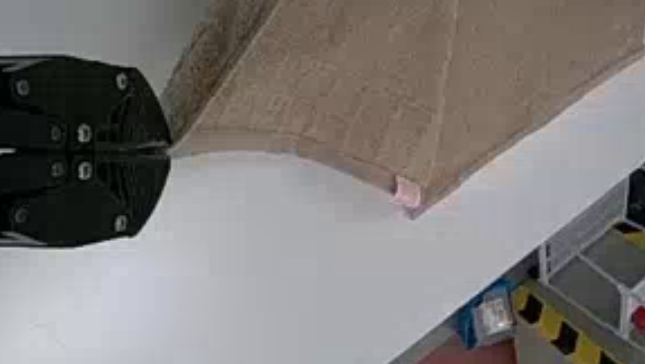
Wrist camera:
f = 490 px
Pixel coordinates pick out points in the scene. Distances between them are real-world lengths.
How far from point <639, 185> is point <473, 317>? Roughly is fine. My estimate is 43 in.
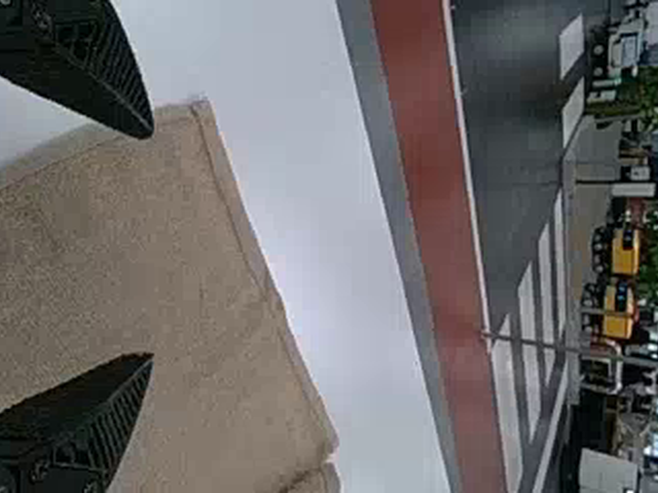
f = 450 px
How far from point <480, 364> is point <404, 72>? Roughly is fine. My estimate is 91 in.
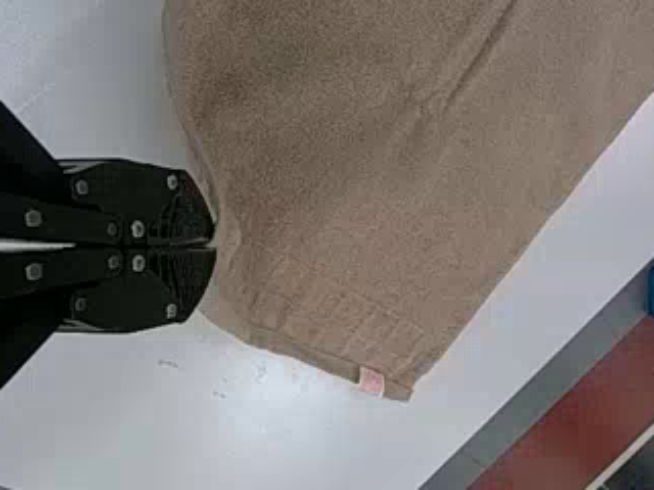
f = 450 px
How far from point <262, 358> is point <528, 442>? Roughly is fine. My estimate is 82 in.
